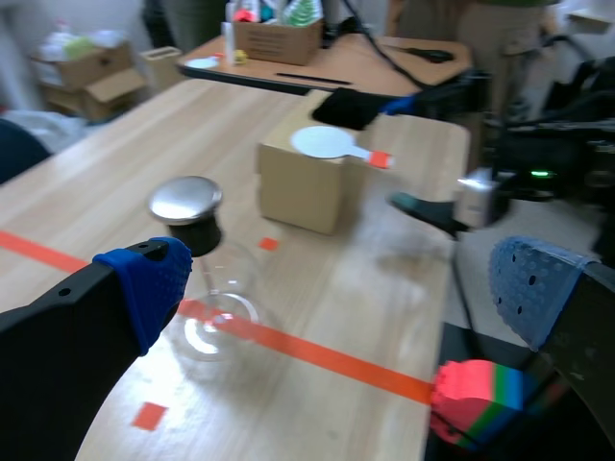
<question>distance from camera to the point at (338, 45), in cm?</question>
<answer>Approximately 101.0 cm.</answer>
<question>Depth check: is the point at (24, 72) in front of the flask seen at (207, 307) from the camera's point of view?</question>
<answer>No</answer>
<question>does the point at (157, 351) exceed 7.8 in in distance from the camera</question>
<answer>Yes</answer>
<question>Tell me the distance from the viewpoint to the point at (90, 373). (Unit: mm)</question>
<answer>The camera is 73 mm from the point at (90, 373).</answer>
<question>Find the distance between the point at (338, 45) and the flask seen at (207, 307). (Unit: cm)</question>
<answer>roughly 88.4 cm</answer>
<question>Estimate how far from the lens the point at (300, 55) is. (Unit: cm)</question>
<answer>Close to 87.5 cm.</answer>
